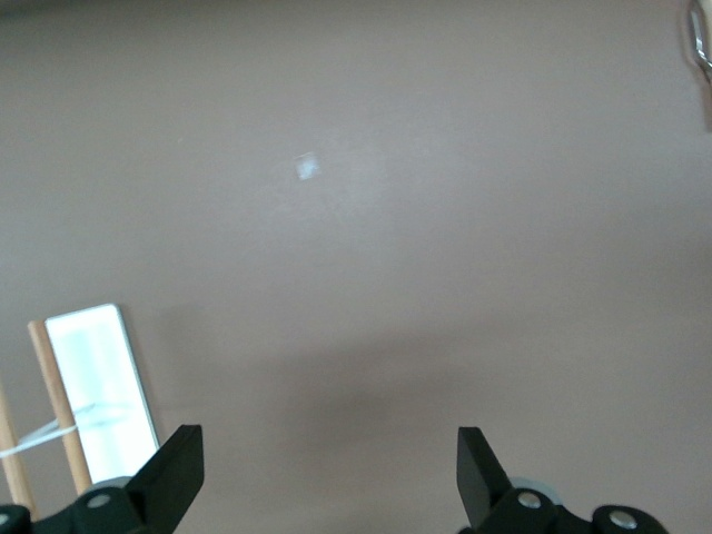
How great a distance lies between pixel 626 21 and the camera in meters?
0.52

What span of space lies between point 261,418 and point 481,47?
21.34 inches

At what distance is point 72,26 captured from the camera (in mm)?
527

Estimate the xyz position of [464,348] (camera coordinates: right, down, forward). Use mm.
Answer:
(133, 98, 548)

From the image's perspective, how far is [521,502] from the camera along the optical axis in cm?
10.3

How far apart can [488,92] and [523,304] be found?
26.7 centimetres

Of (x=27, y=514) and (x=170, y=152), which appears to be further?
(x=170, y=152)

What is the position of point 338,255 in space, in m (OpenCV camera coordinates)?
(-0.026, -0.021, 0.542)

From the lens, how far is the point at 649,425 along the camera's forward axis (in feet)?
1.81

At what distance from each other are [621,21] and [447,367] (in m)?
0.48

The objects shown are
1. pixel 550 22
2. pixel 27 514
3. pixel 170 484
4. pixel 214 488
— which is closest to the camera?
pixel 27 514

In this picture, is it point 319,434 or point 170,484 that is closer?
point 170,484

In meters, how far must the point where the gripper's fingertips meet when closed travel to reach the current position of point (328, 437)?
0.42

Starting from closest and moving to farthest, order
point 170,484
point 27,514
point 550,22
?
point 27,514
point 170,484
point 550,22

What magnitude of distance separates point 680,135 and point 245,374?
62.3 centimetres

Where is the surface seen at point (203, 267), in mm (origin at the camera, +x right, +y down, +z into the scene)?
(-198, -5, 545)

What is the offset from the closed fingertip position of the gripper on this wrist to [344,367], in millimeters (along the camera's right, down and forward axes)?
(-9, 60, 386)

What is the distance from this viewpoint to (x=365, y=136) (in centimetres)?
53.4

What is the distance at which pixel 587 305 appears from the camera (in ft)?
1.78

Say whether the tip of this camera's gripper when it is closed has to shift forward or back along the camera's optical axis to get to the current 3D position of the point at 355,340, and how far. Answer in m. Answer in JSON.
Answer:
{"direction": "forward", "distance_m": 0.384}

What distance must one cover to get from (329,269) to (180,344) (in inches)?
8.44

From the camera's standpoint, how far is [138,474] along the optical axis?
0.382ft

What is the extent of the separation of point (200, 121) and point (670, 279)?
24.52 inches

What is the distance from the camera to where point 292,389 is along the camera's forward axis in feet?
1.81

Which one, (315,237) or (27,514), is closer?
(27,514)

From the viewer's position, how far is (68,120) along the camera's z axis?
0.54 meters

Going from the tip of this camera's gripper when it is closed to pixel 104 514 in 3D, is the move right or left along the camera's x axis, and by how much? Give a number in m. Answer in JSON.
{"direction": "left", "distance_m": 0.048}
